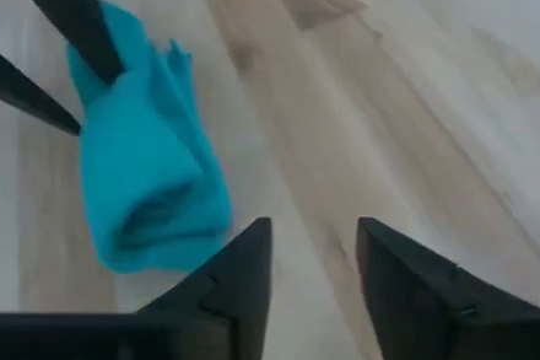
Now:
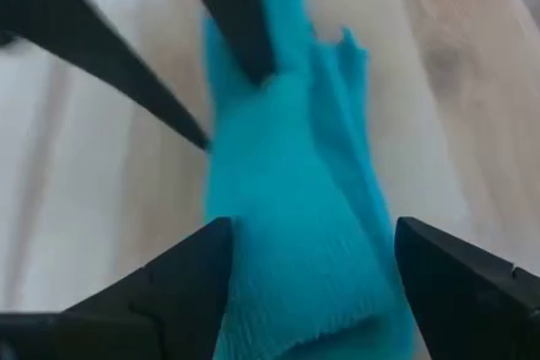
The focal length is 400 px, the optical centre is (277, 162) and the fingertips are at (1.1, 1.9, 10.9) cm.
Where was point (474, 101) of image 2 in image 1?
[263, 75]
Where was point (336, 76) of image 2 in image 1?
[170, 70]
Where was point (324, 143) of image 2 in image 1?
[165, 113]
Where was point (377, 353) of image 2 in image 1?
[206, 217]
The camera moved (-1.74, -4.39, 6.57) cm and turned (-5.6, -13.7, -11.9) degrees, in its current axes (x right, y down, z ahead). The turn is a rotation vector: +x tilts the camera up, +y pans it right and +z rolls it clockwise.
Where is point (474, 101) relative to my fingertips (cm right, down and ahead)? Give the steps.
In image 1: (263, 75)
Lens distortion: small
Without the rotation = (263, 75) rotated by (5.6, 13.7, 11.9) degrees = (384, 39)
Disparity in x = 384 - 474 = -90 px
Pixels from centre = 384 - 277 = 107 px
Depth = (focal length * move right - pixels from centre * move ahead) / disparity = (400 * (-1.74) - 107 * 6.57) / (-90) = (-696 - 702.99) / (-90) = -1398.99 / (-90) = 15.5 cm
Right of the camera = (x - centre x) * depth / focal length = (474 - 277) * 15.5 / 400 = 7.6 cm
Down from the camera = (y - centre y) * depth / focal length = (101 - 162) * 15.5 / 400 = -2.4 cm
From the fingertips = (right, down, depth) - fingertips = (7.6, -2.4, 15.5) - (1.1, 1.9, 10.9) = (6.5, -4.3, 4.6) cm
Between the fingers? no
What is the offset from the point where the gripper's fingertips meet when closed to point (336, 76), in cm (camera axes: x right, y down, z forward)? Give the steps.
In image 1: (170, 70)
Lens distortion: small
Without the rotation = (170, 70) rotated by (5.6, 13.7, 11.9) degrees = (291, 21)
Disparity in y = 21 - 76 = -55 px
Pixels from centre = 21 - 162 = -141 px
Depth = (focal length * move down - pixels from centre * move ahead) / disparity = (400 * (-4.39) - (-141) * 6.57) / (-55) = (-1756 - (-926.37)) / (-55) = -829.63 / (-55) = 15.1 cm
Right of the camera = (x - centre x) * depth / focal length = (336 - 277) * 15.1 / 400 = 2.2 cm
Down from the camera = (y - centre y) * depth / focal length = (76 - 162) * 15.1 / 400 = -3.2 cm
From the fingertips = (right, down, depth) - fingertips = (2.2, -3.2, 15.1) - (1.1, 1.9, 10.9) = (1.1, -5.1, 4.2) cm
Between the fingers? no
